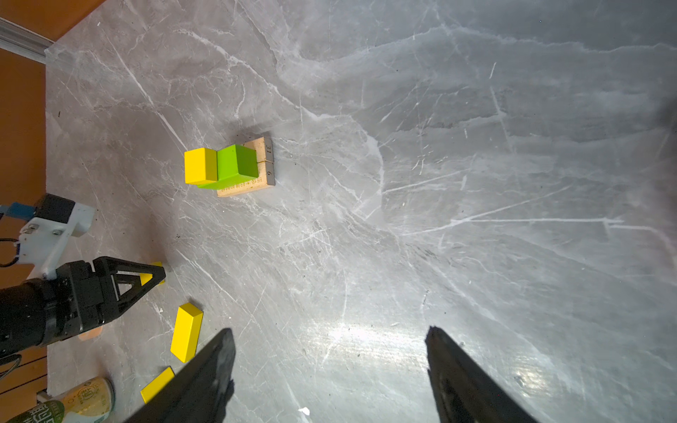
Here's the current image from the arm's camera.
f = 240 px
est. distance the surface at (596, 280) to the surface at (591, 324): 28 millimetres
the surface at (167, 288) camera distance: 342 millimetres
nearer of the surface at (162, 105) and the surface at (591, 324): the surface at (591, 324)
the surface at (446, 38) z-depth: 199 millimetres
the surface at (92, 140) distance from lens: 439 millimetres
